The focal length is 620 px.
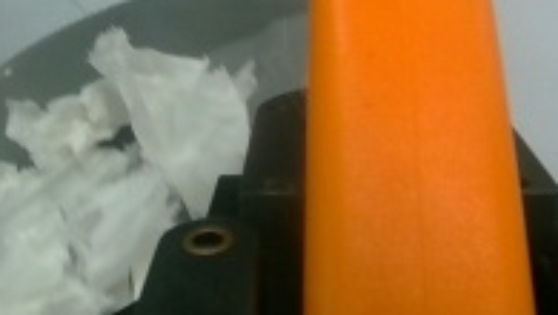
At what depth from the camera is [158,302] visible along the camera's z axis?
0.065 metres

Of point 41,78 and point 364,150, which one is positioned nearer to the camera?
point 364,150

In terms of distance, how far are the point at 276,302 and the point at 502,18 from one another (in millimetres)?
244

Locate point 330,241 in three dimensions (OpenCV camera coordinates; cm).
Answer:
(0.6, 1.0, 7.3)

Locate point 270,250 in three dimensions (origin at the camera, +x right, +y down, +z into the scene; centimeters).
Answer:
(-0.1, 1.2, 8.2)

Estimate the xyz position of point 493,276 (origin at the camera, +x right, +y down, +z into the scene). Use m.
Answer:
(0.024, 0.013, 0.068)

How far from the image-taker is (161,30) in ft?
0.865

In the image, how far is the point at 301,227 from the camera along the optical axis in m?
0.082

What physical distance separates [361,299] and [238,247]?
0.61 inches

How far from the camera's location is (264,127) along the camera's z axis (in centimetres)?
10.0

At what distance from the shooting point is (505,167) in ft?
0.241

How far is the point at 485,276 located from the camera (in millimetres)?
68

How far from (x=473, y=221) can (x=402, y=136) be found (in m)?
0.013

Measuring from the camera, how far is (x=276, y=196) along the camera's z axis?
8.2 centimetres

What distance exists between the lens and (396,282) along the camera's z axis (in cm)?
6.9

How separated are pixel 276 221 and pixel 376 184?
1.6 centimetres

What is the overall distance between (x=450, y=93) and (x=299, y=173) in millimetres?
24

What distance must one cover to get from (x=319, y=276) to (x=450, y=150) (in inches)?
0.84

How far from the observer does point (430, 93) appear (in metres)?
0.075

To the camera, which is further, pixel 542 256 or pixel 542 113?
pixel 542 113

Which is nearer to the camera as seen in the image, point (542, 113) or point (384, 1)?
point (384, 1)
